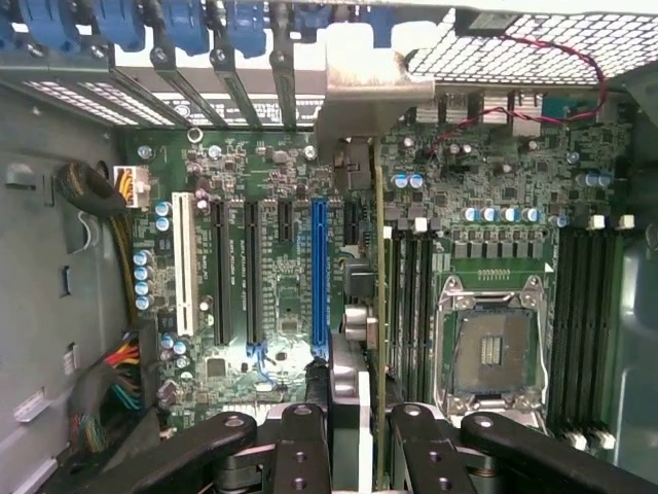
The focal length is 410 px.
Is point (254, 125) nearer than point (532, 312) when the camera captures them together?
Yes

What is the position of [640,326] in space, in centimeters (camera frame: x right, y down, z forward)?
(20.4, 4.9, 26.2)

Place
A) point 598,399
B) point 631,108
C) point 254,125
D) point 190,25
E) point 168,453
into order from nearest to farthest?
point 168,453, point 190,25, point 254,125, point 631,108, point 598,399

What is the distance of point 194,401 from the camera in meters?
0.262

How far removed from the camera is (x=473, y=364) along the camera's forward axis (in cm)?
27.1

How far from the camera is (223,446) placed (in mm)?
90

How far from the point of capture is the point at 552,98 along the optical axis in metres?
0.243

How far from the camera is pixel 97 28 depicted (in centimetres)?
13.2

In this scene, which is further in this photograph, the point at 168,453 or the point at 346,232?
the point at 346,232

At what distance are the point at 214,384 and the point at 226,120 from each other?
0.164 m

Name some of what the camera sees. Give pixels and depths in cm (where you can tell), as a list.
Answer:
- motherboard (278, 165): 25.0 cm
- gpu (360, 309)

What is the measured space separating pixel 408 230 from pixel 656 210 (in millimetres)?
154

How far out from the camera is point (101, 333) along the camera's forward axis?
224 millimetres

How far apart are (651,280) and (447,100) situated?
17.4 cm

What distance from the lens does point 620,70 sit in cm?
19.8

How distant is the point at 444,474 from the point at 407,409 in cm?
3.3

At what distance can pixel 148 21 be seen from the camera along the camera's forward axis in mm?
132

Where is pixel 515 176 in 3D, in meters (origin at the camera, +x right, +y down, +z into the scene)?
(0.121, -0.049, 0.260)
